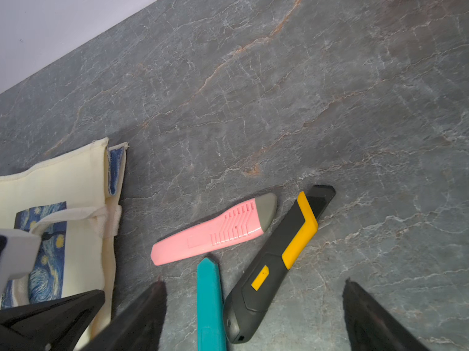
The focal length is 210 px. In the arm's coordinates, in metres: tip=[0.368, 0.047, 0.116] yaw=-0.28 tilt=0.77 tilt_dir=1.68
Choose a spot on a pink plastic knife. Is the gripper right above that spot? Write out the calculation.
Pink plastic knife: at (212, 232)
Spot straight below the gripper: (290, 267)
Error right in the picture ≈ -0.078 m
Error up in the picture ≈ 0.025 m
Picture right, in the arm's axes = (cos(yaw), sin(yaw)) = (cos(-0.28), sin(-0.28)) = (0.961, -0.276)
Picture up, in the arm's axes = (-sin(yaw), cos(yaw)) = (0.276, 0.961)
Move = error right · picture right + error up · picture up = -0.078 · (0.961, -0.276) + 0.025 · (0.276, 0.961) = (-0.068, 0.046) m
New position = tip + move = (0.368, 0.047) + (-0.068, 0.046) = (0.300, 0.093) m
Distance to move = √((-0.068)² + 0.046²) = 0.082 m
Lined up (within 0.02 m)? 0.082 ≥ 0.02, so no
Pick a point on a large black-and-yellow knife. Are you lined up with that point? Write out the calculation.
Large black-and-yellow knife: at (272, 270)
Spot straight below the gripper: (290, 267)
Error right in the picture ≈ -0.013 m
Error up in the picture ≈ -0.004 m
Picture right, in the arm's axes = (cos(yaw), sin(yaw)) = (cos(-0.28), sin(-0.28)) = (0.961, -0.276)
Picture up, in the arm's axes = (-sin(yaw), cos(yaw)) = (0.276, 0.961)
Move = error right · picture right + error up · picture up = -0.013 · (0.961, -0.276) + (-0.004) · (0.276, 0.961) = (-0.014, 0.000) m
New position = tip + move = (0.368, 0.047) + (-0.014, 0.000) = (0.354, 0.047) m
Distance to move = √((-0.014)² + 0.000²) = 0.014 m
Lined up (within 0.02 m)? 0.014 < 0.02, so yes
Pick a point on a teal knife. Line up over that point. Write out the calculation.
Teal knife: at (209, 305)
Spot straight below the gripper: (290, 267)
Error right in the picture ≈ -0.079 m
Error up in the picture ≈ -0.037 m
Picture right, in the arm's axes = (cos(yaw), sin(yaw)) = (cos(-0.28), sin(-0.28)) = (0.961, -0.276)
Picture up, in the arm's axes = (-sin(yaw), cos(yaw)) = (0.276, 0.961)
Move = error right · picture right + error up · picture up = -0.079 · (0.961, -0.276) + (-0.037) · (0.276, 0.961) = (-0.086, -0.014) m
New position = tip + move = (0.368, 0.047) + (-0.086, -0.014) = (0.282, 0.033) m
Distance to move = √((-0.086)² + (-0.014)²) = 0.087 m
Already lined up (within 0.02 m)? 0.087 ≥ 0.02, so no
